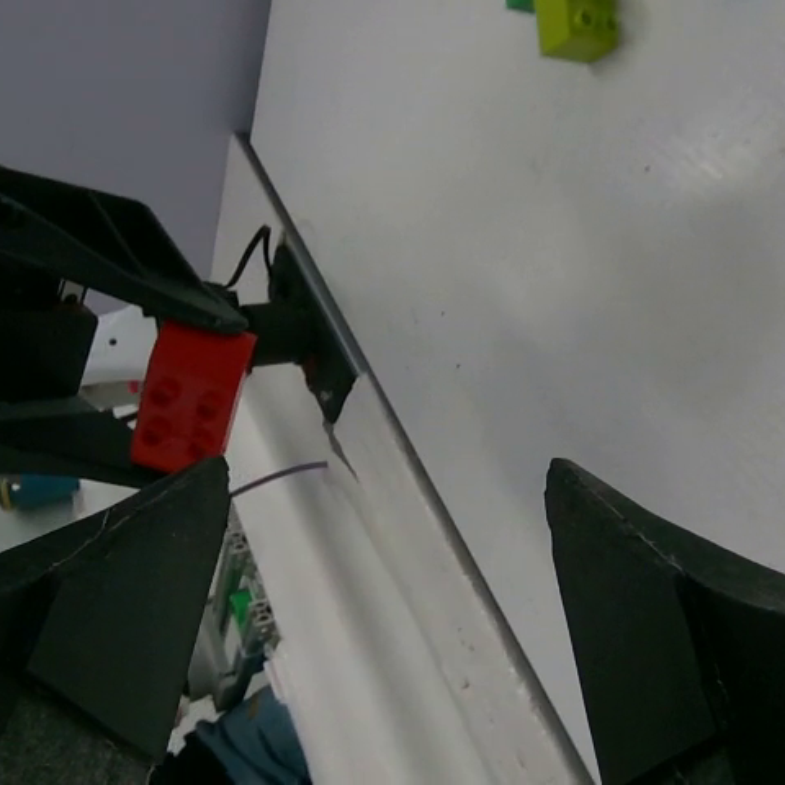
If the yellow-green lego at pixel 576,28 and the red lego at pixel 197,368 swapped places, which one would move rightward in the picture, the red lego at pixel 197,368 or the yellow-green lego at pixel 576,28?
the red lego
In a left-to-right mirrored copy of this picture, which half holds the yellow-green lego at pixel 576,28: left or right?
left
